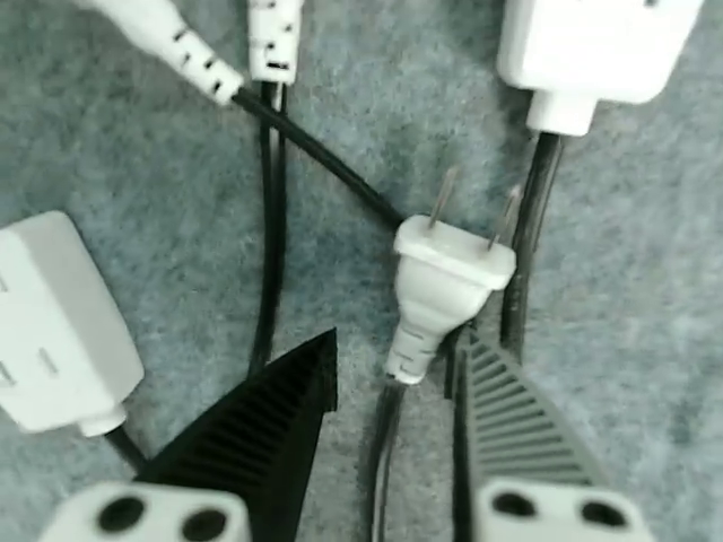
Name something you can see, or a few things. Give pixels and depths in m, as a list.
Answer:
- two-prong plug [454,269]: 0.107 m

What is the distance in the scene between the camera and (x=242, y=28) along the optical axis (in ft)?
0.356

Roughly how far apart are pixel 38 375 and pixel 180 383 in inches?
1.29

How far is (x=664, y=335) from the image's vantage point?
0.122 meters

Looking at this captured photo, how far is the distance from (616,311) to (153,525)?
0.345ft

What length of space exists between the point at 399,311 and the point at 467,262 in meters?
0.028

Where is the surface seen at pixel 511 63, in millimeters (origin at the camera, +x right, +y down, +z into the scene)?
(29, -37, 94)

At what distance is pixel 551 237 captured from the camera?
11.6 centimetres

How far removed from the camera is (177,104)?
114mm

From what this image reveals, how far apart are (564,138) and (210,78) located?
73mm

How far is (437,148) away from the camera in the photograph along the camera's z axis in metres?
0.112

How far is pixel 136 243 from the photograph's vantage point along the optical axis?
0.126m

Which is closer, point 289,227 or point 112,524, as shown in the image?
point 112,524

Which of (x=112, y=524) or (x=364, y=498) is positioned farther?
(x=364, y=498)

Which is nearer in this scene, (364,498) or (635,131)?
(635,131)

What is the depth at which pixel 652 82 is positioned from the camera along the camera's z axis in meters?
0.092

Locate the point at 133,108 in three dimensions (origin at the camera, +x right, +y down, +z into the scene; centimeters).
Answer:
(-4.9, -3.5, 11.5)

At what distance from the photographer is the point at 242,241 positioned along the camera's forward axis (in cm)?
12.5
